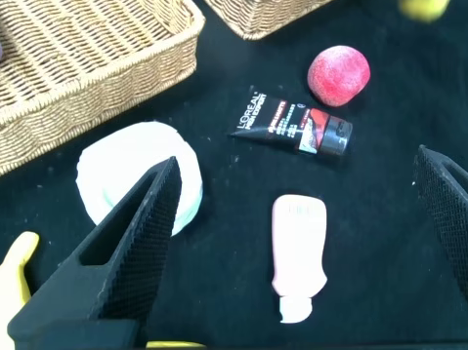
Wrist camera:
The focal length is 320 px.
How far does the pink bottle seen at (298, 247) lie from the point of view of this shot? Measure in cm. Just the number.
29.1

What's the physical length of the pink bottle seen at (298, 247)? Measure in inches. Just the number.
4.5

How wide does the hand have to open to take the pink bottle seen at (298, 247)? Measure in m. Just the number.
0.046

